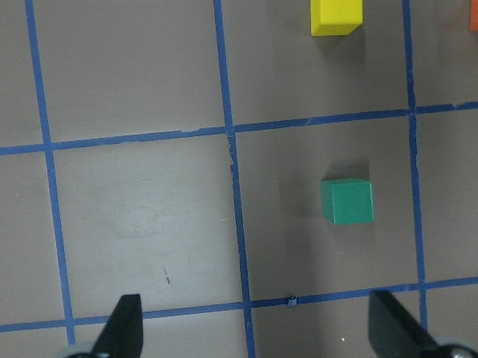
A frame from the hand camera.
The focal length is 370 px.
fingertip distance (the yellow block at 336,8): 37.9 centimetres.
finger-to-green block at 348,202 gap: 31.6 centimetres.
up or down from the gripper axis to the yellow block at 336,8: Up.
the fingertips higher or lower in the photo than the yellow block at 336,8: Lower.
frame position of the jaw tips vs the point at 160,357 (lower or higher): Higher.
